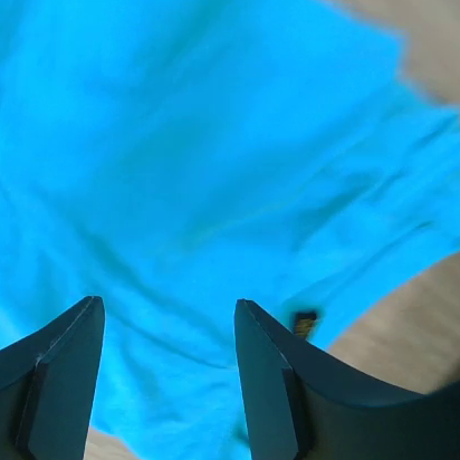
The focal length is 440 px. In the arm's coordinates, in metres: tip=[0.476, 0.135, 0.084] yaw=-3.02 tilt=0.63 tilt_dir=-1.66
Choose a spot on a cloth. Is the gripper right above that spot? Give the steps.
Cloth: pixel (151, 166)
Where the gripper would land: (150, 262)
Offset right in the image ~ 0.001 m
Offset up in the image ~ 0.043 m
Image right, in the arm's axes = (cos(yaw), sin(yaw)) = (cos(-3.02), sin(-3.02)) = (-0.993, -0.121)
Image up, in the arm's axes = (-sin(yaw), cos(yaw)) = (0.121, -0.993)
Move = offset right * image right + offset up * image up = 0.001 * (-0.993, -0.121) + 0.043 * (0.121, -0.993) = (0.004, -0.043) m
New position = tip + move = (0.476, 0.135) + (0.004, -0.043) = (0.480, 0.092) m
Length of the move = sqrt(0.004**2 + (-0.043)**2) = 0.043 m
Lined up (within 0.02 m)? 0.043 >= 0.02, so no
